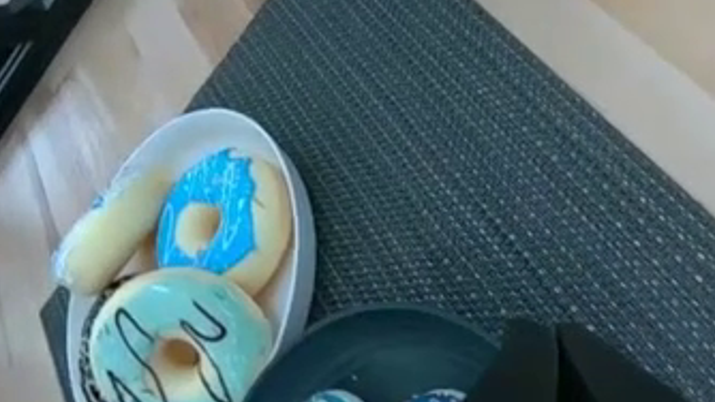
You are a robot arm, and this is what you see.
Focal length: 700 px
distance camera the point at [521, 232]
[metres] 0.28 metres
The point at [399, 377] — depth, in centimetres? 30 centimetres
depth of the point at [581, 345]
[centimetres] 9 centimetres
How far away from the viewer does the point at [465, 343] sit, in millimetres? 265 millimetres
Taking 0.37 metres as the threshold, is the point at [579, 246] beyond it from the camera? No
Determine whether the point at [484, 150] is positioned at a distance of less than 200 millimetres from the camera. No
